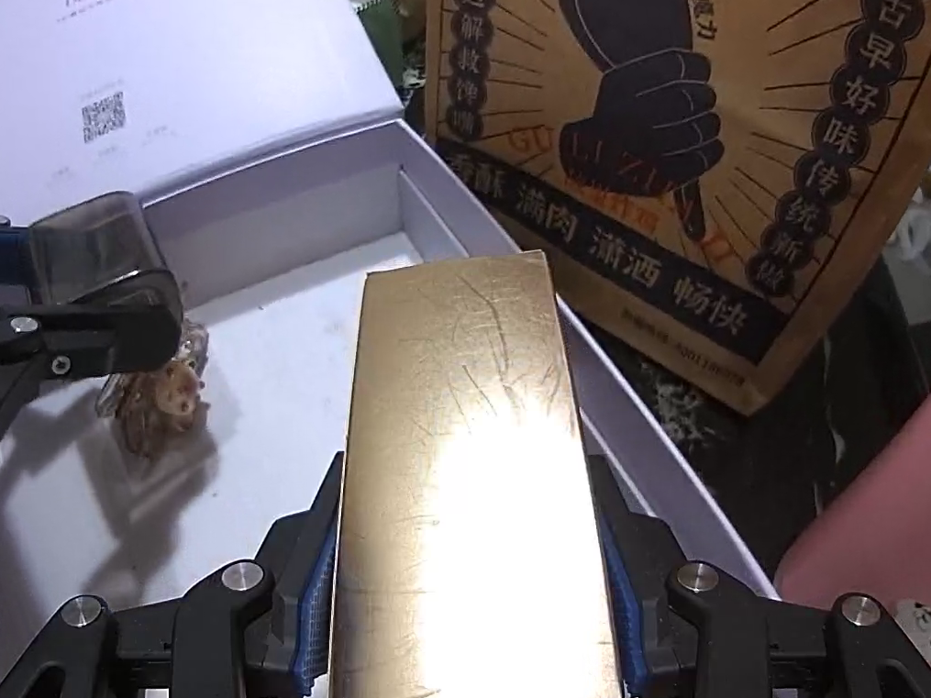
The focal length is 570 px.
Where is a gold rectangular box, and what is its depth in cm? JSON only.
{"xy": [470, 563], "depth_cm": 8.4}
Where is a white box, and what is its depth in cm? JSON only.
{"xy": [271, 157], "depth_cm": 18.6}
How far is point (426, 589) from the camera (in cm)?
8.2
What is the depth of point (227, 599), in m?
0.069
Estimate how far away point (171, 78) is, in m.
0.185
